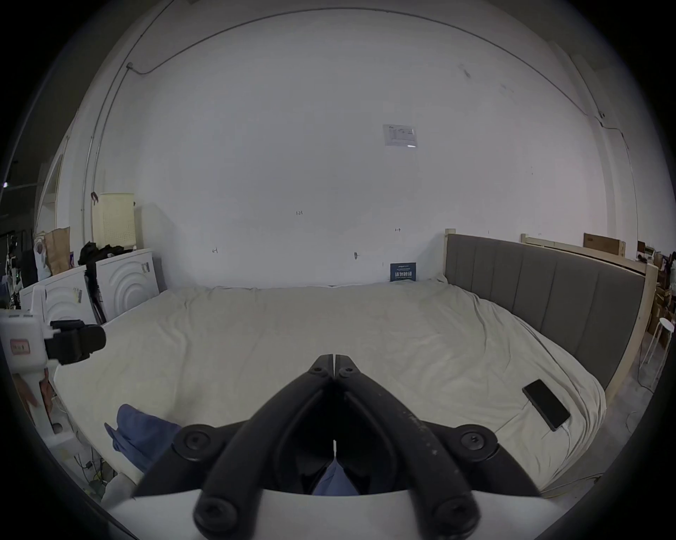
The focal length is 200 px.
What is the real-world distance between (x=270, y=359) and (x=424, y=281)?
0.980m

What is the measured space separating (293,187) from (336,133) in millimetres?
443

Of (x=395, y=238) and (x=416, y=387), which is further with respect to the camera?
(x=395, y=238)

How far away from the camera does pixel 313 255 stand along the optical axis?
1.231 metres

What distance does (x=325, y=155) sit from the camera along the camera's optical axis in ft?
3.603

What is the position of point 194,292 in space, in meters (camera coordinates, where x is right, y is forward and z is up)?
(-0.928, 1.070, -0.142)

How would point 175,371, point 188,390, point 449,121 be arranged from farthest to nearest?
point 449,121, point 175,371, point 188,390

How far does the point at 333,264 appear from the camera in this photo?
1243 millimetres

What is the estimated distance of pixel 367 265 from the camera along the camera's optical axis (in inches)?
48.99

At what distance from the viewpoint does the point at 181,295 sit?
3.320 feet

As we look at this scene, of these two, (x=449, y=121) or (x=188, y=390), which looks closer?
(x=188, y=390)

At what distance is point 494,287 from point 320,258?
3.145 feet

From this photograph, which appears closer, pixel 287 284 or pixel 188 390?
pixel 188 390

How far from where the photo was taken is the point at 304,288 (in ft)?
3.823

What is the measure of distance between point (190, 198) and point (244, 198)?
47.7cm

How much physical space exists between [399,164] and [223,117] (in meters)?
1.300

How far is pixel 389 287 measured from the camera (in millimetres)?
1096

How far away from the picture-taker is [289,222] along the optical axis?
1.190m

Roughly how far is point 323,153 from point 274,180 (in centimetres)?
34.7

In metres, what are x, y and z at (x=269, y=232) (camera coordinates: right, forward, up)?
(-0.431, 1.201, 0.241)

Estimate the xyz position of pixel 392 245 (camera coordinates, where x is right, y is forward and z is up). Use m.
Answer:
(0.340, 1.218, 0.160)

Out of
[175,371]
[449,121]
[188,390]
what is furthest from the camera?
[449,121]

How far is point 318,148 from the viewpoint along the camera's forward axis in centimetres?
108.8
